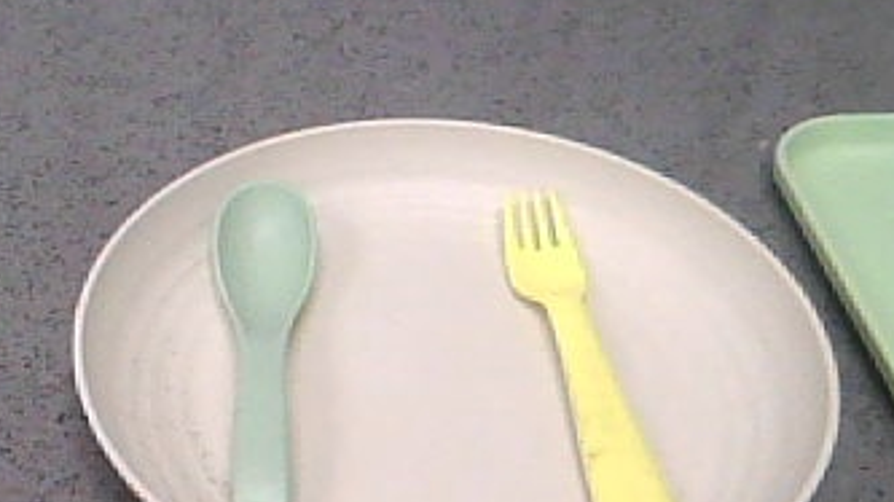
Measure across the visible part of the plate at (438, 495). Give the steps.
True size ≈ 21.9 cm
Opposite edges: (76, 382), (836, 382)
Apparent size = 836 - 76 = 760 px
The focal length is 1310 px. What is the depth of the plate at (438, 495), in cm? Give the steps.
Distance from the camera = focal length · true size / apparent size = 1310 · 21.9 / 760 = 37.7 cm
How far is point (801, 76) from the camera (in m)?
0.557
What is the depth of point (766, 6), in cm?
60.2
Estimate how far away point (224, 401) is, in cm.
41.1
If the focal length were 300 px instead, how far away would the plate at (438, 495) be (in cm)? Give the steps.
Distance from the camera = focal length · true size / apparent size = 300 · 21.9 / 760 = 8.6 cm
